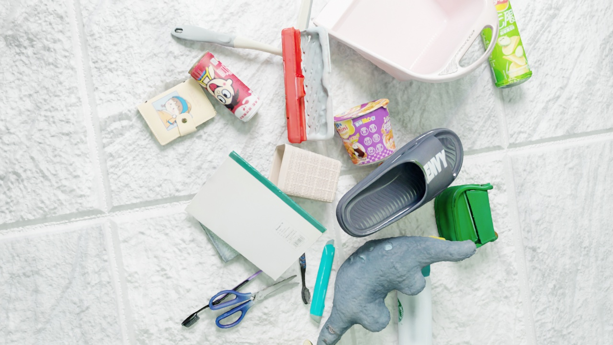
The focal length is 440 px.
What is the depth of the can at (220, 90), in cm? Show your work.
Opposite edges: (196, 61), (254, 114)
Real size: about 14.0 cm
Size in the image = sqrt((254 - 196)^2 + (114 - 61)^2) = 79 px
Depth = focal length * real size / size in the image = 440 * 14.0 / 79 = 78.0 cm
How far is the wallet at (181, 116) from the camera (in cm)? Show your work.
Opposite edges: (149, 127), (207, 96)
Real size: about 11.7 cm
Size in the image = sqrt((207 - 149)^2 + (127 - 96)^2) = 66 px
Depth = focal length * real size / size in the image = 440 * 11.7 / 66 = 78.0 cm
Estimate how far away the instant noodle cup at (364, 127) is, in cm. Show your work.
Opposite edges: (359, 105), (377, 161)
Real size: about 11.1 cm
Size in the image = sqrt((377 - 359)^2 + (161 - 105)^2) = 59 px
Depth = focal length * real size / size in the image = 440 * 11.1 / 59 = 82.8 cm
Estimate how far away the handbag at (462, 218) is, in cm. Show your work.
Opposite edges: (477, 184), (477, 247)
Real size: about 12.6 cm
Size in the image = 247 - 184 = 63 px
Depth = focal length * real size / size in the image = 440 * 12.6 / 63 = 88.0 cm
